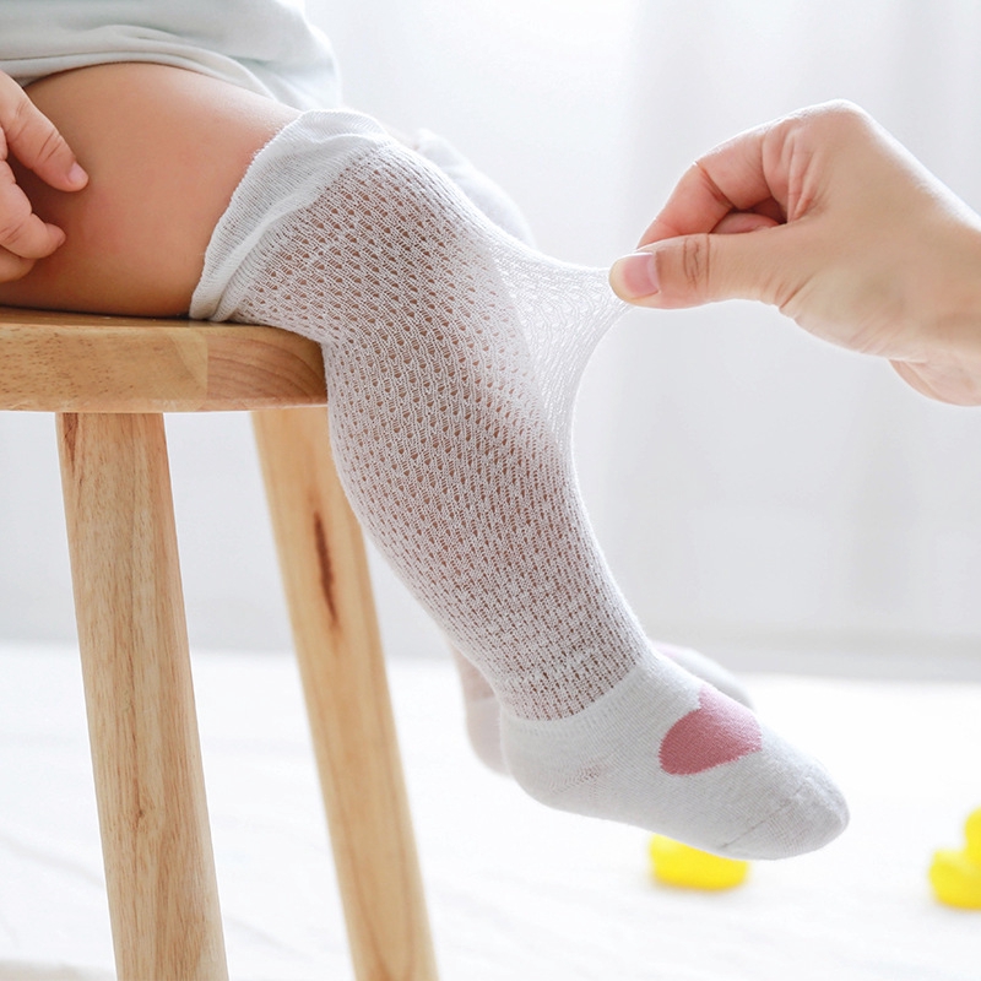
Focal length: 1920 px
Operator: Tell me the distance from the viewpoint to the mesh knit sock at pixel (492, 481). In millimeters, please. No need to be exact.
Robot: 641 mm
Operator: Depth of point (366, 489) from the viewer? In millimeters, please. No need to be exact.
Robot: 634 mm
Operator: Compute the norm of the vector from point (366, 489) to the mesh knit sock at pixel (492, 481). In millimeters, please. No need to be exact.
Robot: 42 mm
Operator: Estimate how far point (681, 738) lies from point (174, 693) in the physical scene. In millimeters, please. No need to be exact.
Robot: 175 mm
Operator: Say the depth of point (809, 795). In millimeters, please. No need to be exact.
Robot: 675 mm
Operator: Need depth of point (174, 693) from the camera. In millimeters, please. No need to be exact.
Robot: 625 mm
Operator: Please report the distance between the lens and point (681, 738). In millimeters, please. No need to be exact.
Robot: 667 mm
